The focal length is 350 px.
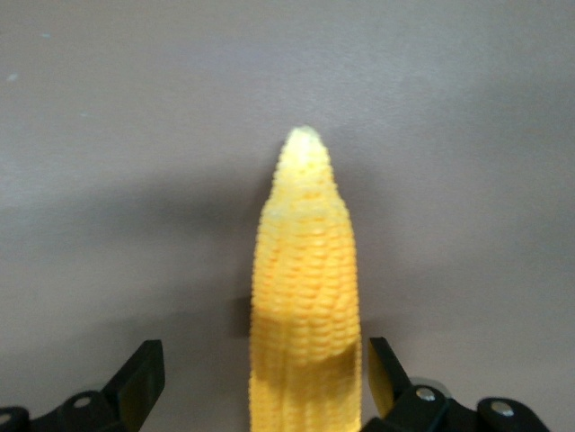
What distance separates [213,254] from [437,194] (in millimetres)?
110

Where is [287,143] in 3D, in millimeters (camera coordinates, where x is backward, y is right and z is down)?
(-142, -1, -30)

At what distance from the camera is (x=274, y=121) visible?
15.6 cm

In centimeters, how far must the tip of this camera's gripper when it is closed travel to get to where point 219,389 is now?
4.3

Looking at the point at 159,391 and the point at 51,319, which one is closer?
the point at 159,391

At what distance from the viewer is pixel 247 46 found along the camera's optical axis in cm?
15.0

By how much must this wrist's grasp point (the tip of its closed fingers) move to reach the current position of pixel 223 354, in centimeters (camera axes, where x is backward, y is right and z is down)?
(-1.3, -2.3, 1.0)

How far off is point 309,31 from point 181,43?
56 mm

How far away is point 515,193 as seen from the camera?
0.162 m

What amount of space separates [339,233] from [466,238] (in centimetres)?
7.6

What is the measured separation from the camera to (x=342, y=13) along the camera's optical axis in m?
0.148

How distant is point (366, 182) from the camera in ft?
0.529

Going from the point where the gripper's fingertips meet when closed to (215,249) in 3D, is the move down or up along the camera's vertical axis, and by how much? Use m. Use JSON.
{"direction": "up", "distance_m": 0.044}

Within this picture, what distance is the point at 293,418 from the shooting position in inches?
5.21

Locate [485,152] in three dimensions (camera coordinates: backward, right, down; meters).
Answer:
(-0.159, 0.090, -0.030)

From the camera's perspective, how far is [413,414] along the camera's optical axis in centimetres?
9.5

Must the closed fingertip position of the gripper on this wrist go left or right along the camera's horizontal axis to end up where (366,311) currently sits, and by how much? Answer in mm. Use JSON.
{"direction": "right", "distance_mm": 49}

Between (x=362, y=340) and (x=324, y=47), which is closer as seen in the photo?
(x=324, y=47)

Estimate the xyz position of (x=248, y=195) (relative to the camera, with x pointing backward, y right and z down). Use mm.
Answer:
(-162, -19, -10)

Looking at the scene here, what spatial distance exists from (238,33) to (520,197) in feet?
0.489

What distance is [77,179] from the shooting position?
160 millimetres

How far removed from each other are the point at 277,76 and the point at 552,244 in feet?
0.502

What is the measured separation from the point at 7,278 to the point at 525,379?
0.267 metres

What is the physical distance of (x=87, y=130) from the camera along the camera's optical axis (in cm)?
15.6

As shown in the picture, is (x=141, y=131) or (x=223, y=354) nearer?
(x=141, y=131)
